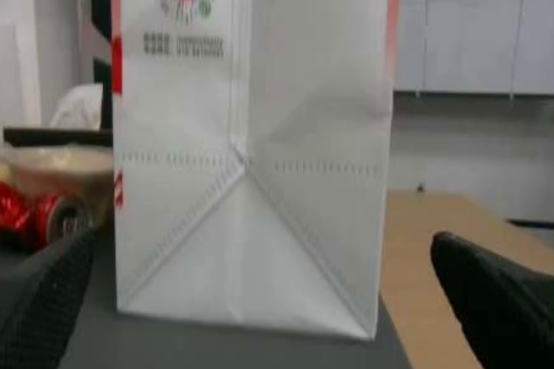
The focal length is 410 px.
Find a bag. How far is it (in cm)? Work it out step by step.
Position in the image: (250, 127)
Endpoints: (113, 128), (390, 128)
Size in the image = 390 - 113 = 277 px
Physical size ≈ 18.9 cm
Distance = focal length · physical size / size in the image = 410 · 18.9 / 277 = 28.0 cm
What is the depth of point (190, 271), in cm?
30.7
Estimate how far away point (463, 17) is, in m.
2.295
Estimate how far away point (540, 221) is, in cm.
262.4
